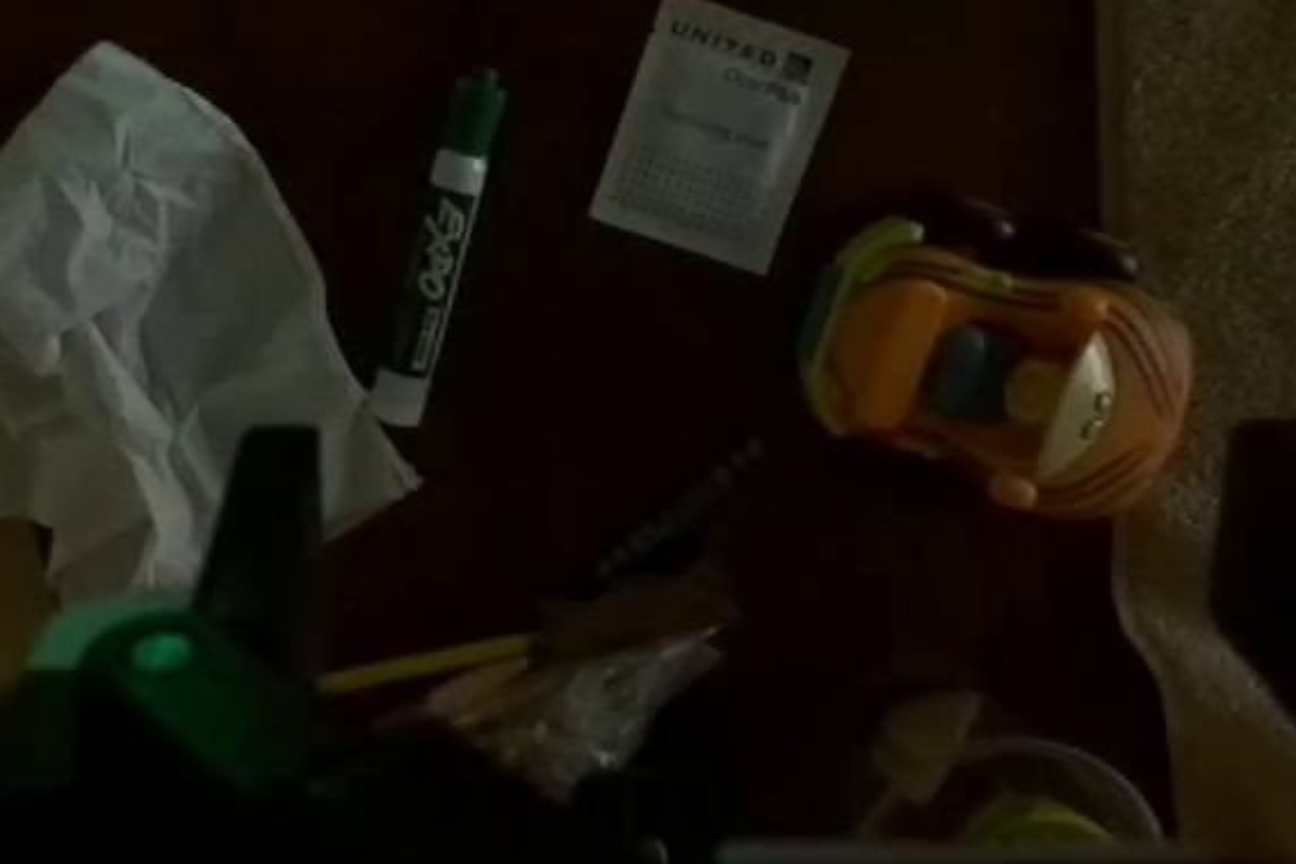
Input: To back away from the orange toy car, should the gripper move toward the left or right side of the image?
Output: left
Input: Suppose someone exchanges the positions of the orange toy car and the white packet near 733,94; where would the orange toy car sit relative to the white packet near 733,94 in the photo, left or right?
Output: left
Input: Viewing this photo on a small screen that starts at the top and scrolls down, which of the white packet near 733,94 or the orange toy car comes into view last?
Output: the orange toy car
